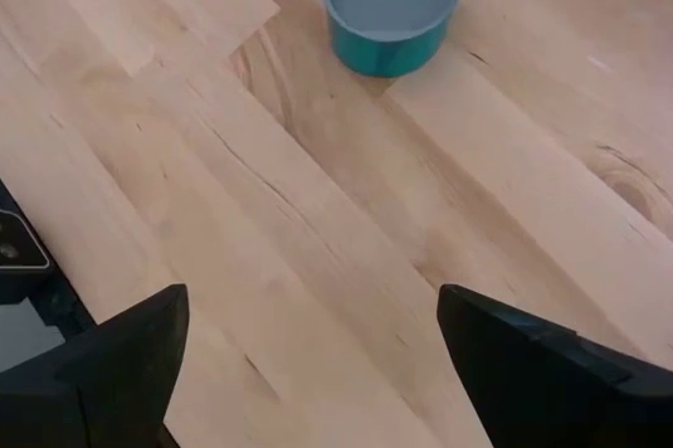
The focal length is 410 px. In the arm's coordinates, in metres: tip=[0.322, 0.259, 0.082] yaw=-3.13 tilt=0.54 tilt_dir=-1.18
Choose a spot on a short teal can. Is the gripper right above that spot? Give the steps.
Short teal can: pixel (386, 32)
Where the gripper would land: (345, 294)
Gap right in the picture ≈ 0.023 m
Gap up in the picture ≈ 0.119 m
Picture right, in the arm's axes = (cos(yaw), sin(yaw)) = (cos(-3.13), sin(-3.13)) = (-1.000, -0.012)
Picture up, in the arm's axes = (-sin(yaw), cos(yaw)) = (0.012, -1.000)
Move = gap right * picture right + gap up * picture up = 0.023 * (-1.000, -0.012) + 0.119 * (0.012, -1.000) = (-0.022, -0.119) m
Target = tip + move = (0.322, 0.259) + (-0.022, -0.119) = (0.300, 0.140) m
Distance to move = sqrt((-0.022)^2 + (-0.119)^2) = 0.121 m
Lined up (within 0.02 m)? 0.121 >= 0.02, so no
